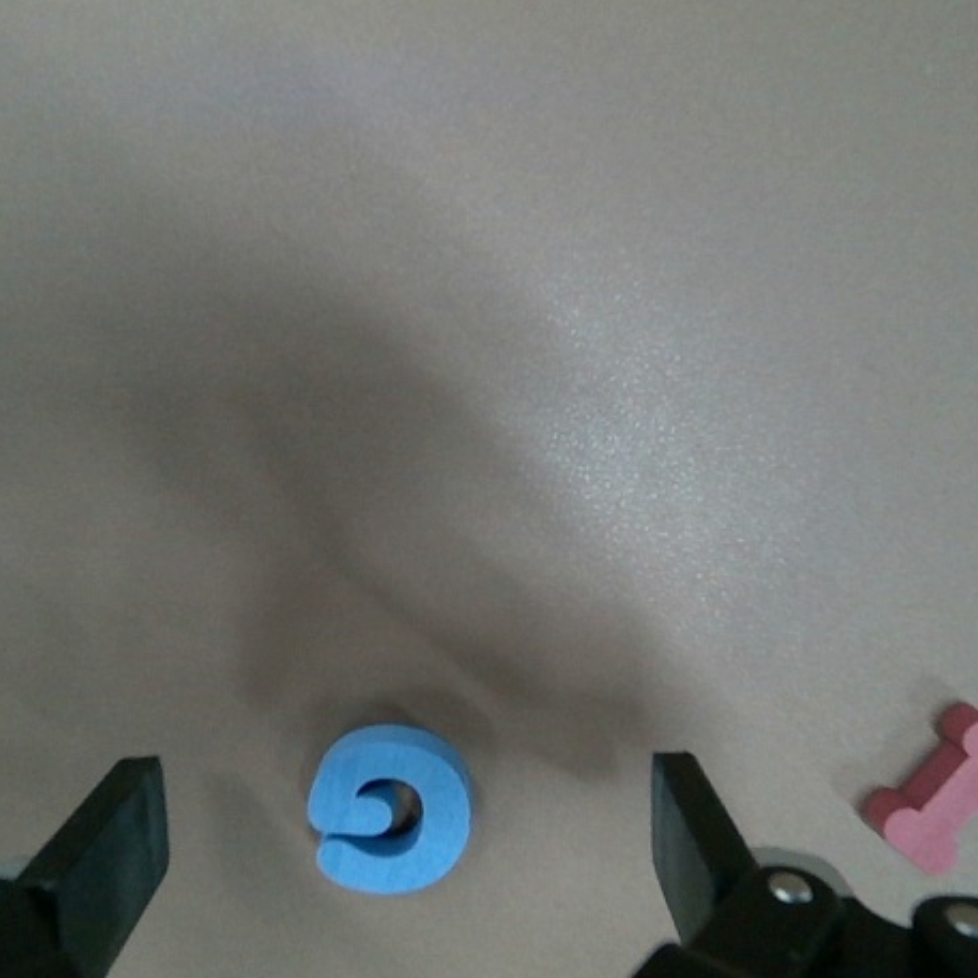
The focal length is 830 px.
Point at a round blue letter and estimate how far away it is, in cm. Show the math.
Location: (390, 810)
Opposite edges: (389, 726), (389, 893)
Apparent size = 893 - 726 = 167 px
Actual size: about 3.2 cm
Distance from the camera = focal length * actual size / apparent size = 830 * 3.2 / 167 = 15.9 cm
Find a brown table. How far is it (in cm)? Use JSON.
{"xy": [418, 272], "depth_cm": 15.3}
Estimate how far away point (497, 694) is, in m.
0.163
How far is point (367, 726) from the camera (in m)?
0.162
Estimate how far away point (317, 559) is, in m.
0.158
